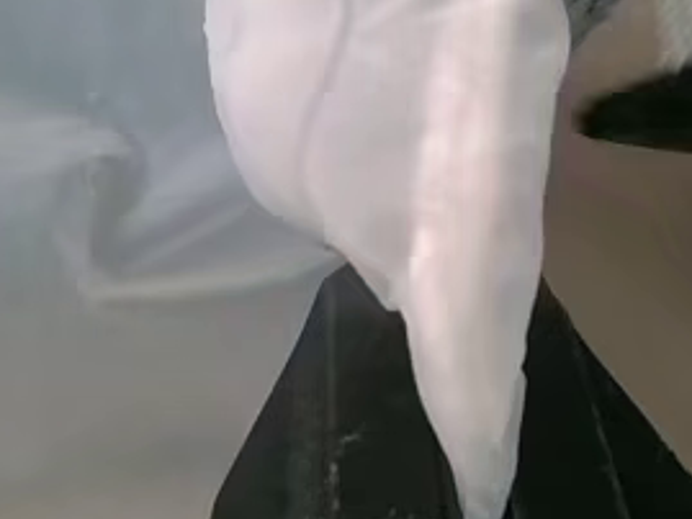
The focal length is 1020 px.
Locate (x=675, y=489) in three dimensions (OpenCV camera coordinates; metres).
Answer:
(0.021, 0.014, 0.065)

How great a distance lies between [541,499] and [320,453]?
0.54 inches

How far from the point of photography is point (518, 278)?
0.068 m

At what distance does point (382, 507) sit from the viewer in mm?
61

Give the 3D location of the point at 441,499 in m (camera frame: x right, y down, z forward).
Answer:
(0.006, 0.015, 0.062)

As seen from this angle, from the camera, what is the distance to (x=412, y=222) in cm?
7.0

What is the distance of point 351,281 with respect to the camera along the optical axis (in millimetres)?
75

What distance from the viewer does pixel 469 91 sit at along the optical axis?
0.071 metres

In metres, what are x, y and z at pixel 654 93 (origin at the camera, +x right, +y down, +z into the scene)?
(0.049, -0.026, 0.160)

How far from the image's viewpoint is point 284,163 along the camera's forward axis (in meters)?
0.078

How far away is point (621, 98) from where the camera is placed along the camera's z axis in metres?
0.164

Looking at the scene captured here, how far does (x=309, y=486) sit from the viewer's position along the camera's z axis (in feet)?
0.203

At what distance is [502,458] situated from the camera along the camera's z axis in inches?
2.55
